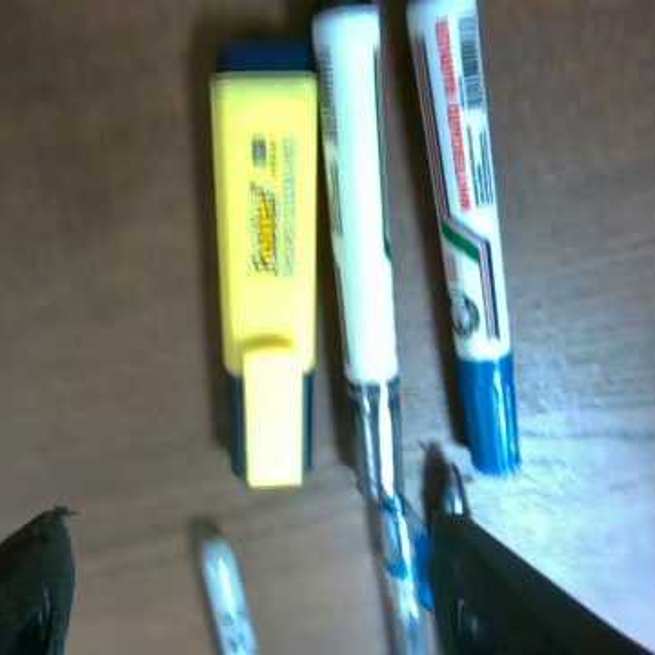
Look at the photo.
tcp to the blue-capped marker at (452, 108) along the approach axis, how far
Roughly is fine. Something like 80 mm.
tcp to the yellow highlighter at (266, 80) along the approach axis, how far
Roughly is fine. Something like 78 mm.
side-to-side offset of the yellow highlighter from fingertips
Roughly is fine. It comes to 2 mm to the right.
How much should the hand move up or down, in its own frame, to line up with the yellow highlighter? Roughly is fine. 66 mm up in the wrist view.
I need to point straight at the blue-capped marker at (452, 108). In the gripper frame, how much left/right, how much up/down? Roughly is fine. Move 47 mm to the right and 60 mm up.
